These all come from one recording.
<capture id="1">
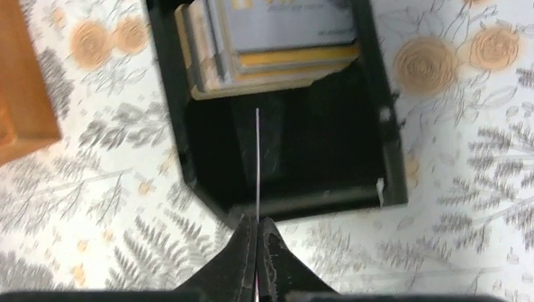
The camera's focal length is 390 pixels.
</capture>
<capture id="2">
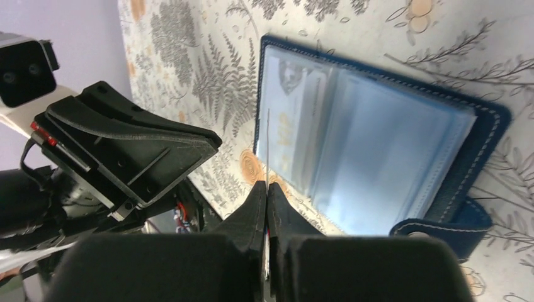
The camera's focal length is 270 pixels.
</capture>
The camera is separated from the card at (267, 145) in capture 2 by 22.3 cm.
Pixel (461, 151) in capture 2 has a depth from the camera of 11.6 cm.
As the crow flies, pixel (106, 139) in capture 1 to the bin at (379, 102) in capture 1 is 23.3 cm.
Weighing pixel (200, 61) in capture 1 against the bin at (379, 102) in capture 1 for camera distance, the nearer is the bin at (379, 102) in capture 1.
